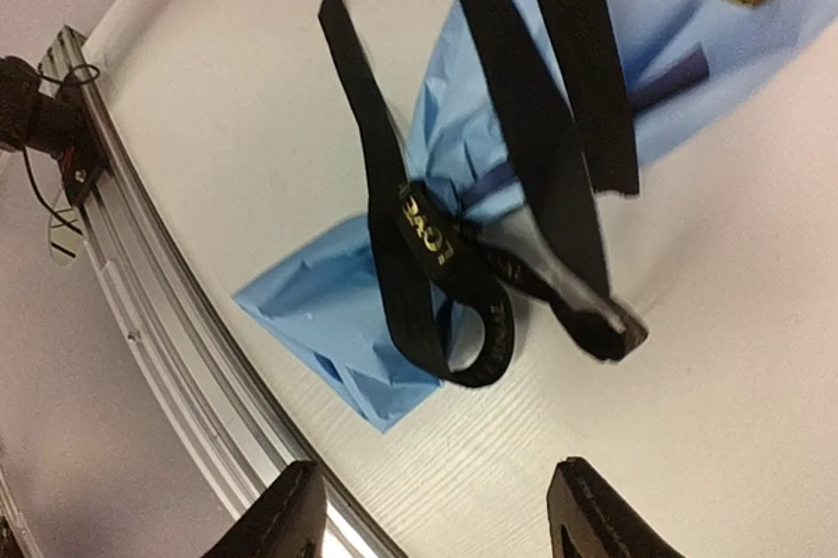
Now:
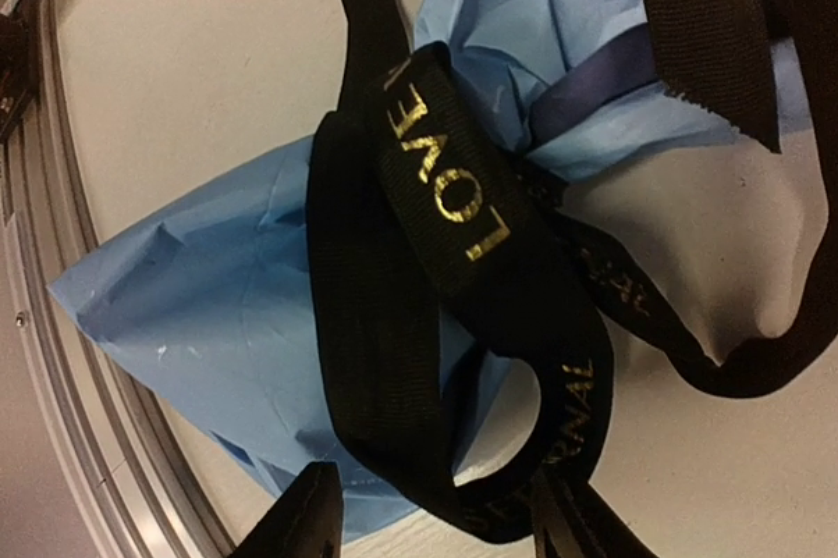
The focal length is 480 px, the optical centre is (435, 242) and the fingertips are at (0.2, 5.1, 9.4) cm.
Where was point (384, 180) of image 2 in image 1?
[403, 233]
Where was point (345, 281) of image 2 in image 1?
[390, 276]
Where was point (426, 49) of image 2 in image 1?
[416, 179]
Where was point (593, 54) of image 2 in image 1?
[485, 172]
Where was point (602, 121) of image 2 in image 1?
[490, 201]
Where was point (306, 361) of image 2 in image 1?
[378, 312]
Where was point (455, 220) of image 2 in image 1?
[433, 250]
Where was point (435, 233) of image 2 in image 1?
[426, 255]
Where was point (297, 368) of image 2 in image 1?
[373, 316]
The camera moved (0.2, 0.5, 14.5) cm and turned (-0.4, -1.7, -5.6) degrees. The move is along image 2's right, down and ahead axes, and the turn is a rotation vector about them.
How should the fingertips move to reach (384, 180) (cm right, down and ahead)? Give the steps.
Same point in image 1: (403, 233)
Lens distortion: small
Without the rotation = (403, 233) rotated by (0.4, 1.7, 5.6) degrees = (418, 227)
Disparity in y = 227 - 180 = 47 px
Pixels from centre = 227 - 242 = -15 px
Depth = (focal length × move down - pixels from centre × move ahead) / disparity = (480 × 0.5 - (-15) × 14.5) / 47 = (240 - (-217.5)) / 47 = 457.5 / 47 = 9.7 cm
Right of the camera = (x - centre x) × depth / focal length = (384 - 435) × 9.7 / 480 = -1.0 cm
Down from the camera = (y - centre y) × depth / focal length = (180 - 242) × 9.7 / 480 = -1.3 cm
From the fingertips = (right, down, depth) - fingertips = (-1.0, -1.3, 9.7) - (0.2, 5.1, 9.4) = (-1.2, -6.4, 0.3) cm
If I closed now, would that point be between the fingertips? no
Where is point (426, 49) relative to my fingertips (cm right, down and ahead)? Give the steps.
Same point in image 1: (416, 179)
Lens distortion: small
Without the rotation = (416, 179) rotated by (0.4, 1.7, 5.6) degrees = (437, 175)
Disparity in y = 175 - 49 = 126 px
Pixels from centre = 175 - 242 = -67 px
Depth = (focal length × move down - pixels from centre × move ahead) / disparity = (480 × 0.5 - (-67) × 14.5) / 126 = (240 - (-971.5)) / 126 = 1211.5 / 126 = 9.6 cm
Right of the camera ≈ -0.2 cm
Down from the camera ≈ -4.1 cm
From the fingertips = (right, down, depth) - fingertips = (-0.2, -4.1, 9.6) - (0.2, 5.1, 9.4) = (-0.4, -9.2, 0.2) cm
If I closed now, would that point be between the fingertips? no
